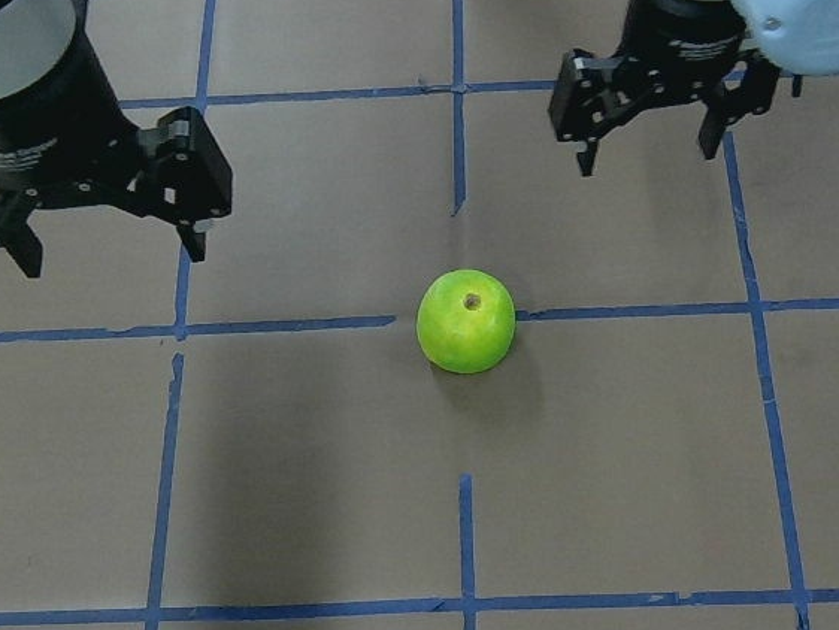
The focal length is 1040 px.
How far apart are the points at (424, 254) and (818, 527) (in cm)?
39.0
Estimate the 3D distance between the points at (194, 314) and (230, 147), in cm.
17.4
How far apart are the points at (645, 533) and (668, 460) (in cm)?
6.3
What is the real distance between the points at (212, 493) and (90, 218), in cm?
29.2
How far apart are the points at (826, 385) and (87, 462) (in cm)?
60.2
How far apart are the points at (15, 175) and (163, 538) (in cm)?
43.3
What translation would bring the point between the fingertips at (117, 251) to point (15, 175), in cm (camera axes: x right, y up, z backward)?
-0.5, 2.3, 12.8
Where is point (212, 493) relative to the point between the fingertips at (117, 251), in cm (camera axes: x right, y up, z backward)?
0.1, -17.3, -24.4
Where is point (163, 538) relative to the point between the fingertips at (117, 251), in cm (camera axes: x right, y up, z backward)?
-3.7, -20.7, -23.7
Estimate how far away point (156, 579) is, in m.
0.807
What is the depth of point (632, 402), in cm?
84.2
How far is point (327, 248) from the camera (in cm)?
91.7
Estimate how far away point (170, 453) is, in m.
0.849
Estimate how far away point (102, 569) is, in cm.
81.0
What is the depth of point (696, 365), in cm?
86.1
